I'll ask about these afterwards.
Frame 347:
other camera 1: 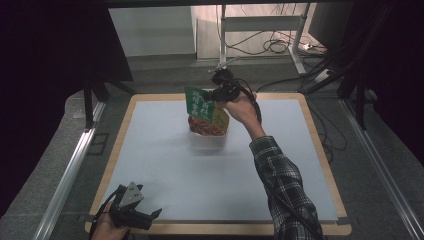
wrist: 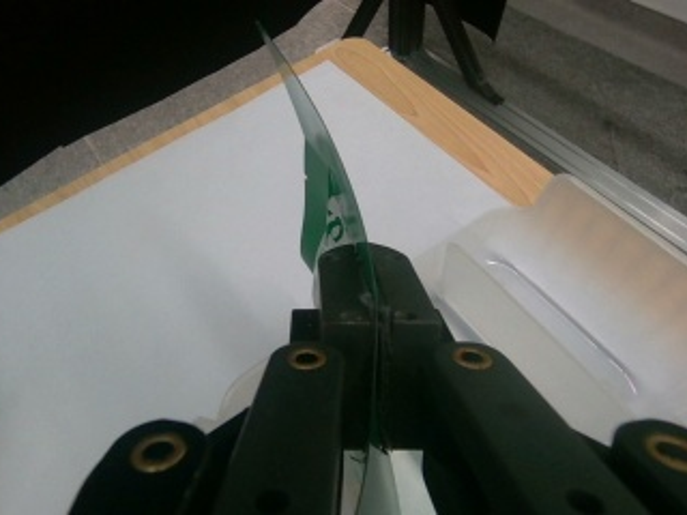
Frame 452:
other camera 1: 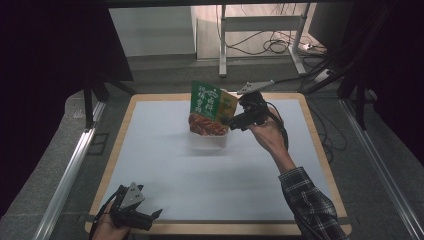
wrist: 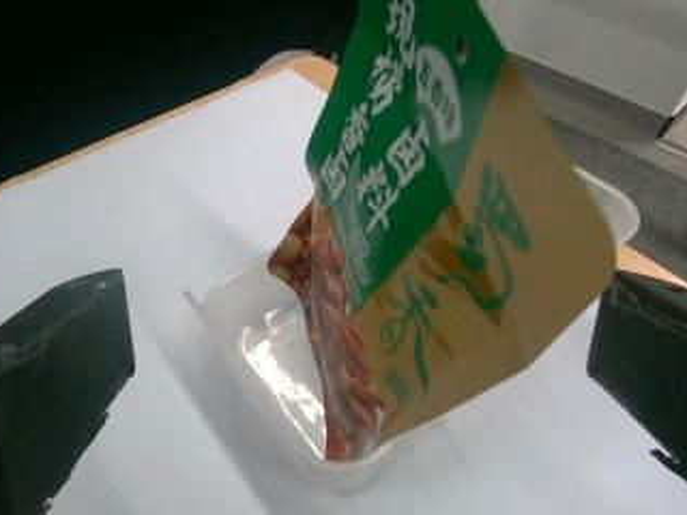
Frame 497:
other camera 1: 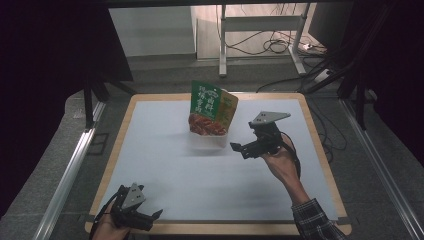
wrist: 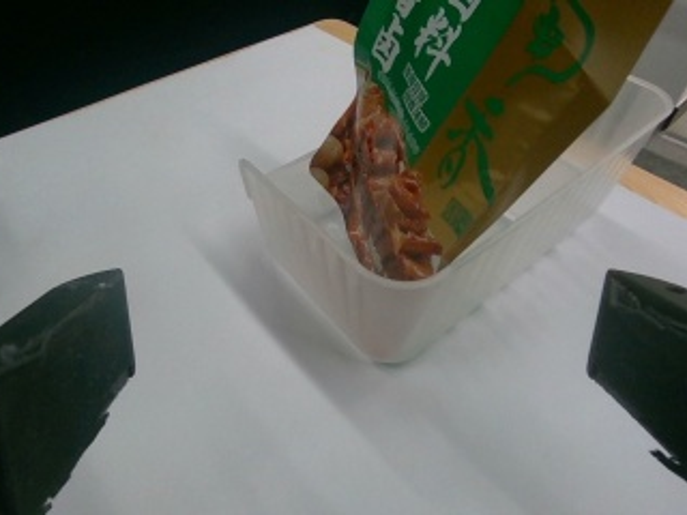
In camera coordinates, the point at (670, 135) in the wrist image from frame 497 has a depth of 149.0 cm.
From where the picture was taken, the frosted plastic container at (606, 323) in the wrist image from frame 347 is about 28.5 cm away.
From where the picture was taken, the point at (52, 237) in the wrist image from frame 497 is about 33.0 cm away.
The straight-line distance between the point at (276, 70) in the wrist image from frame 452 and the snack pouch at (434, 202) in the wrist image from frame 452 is 46.2 cm.
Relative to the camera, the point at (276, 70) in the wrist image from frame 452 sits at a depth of 55.8 cm.
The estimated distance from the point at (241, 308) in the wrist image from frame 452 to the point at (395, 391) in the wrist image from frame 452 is 14.2 cm.
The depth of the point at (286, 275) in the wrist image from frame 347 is 34.5 cm.
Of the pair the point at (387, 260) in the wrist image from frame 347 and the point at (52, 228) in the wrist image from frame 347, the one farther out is the point at (52, 228) in the wrist image from frame 347.
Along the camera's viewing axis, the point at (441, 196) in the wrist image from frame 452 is 15.8 cm out.
